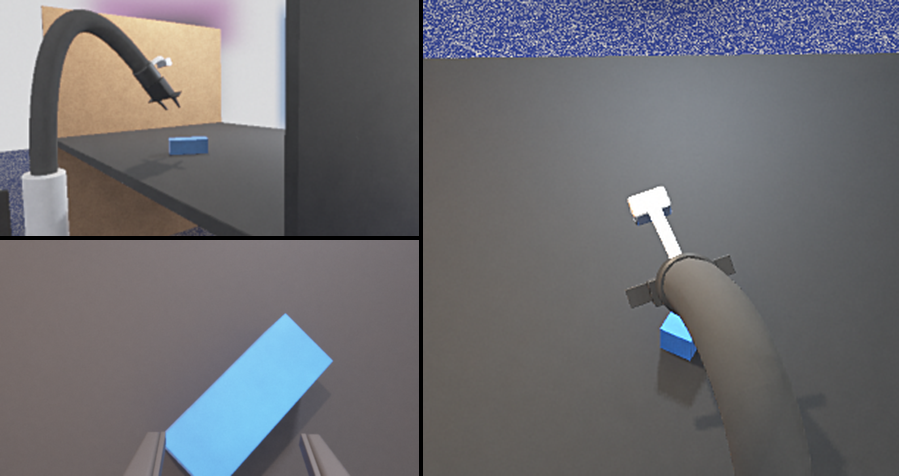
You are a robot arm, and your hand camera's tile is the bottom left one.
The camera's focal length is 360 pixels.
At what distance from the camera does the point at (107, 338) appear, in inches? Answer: 11.0 inches.
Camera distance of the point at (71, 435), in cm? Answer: Its depth is about 25.9 centimetres.
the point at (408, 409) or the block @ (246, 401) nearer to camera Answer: It looks like the block @ (246, 401) is nearer.
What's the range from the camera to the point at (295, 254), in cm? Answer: The camera is 32.4 centimetres from the point at (295, 254).
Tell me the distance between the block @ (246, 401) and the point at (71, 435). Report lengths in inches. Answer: That's roughly 5.0 inches.
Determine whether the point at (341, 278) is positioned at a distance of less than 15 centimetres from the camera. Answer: no
